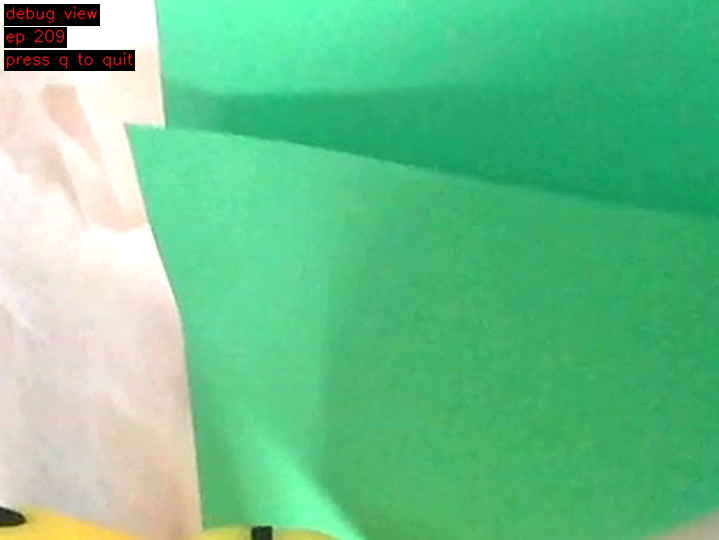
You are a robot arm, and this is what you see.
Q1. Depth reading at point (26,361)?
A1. Roughly 155 millimetres.

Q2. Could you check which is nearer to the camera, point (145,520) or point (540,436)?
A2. Point (540,436).

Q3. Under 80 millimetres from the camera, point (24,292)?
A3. No.

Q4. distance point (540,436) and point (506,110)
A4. Roughly 31 millimetres.

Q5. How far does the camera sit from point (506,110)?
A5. Roughly 85 millimetres.

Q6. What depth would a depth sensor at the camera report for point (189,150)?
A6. Roughly 113 millimetres.

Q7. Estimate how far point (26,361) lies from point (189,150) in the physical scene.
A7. Roughly 64 millimetres.

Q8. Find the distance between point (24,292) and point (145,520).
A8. Roughly 43 millimetres.

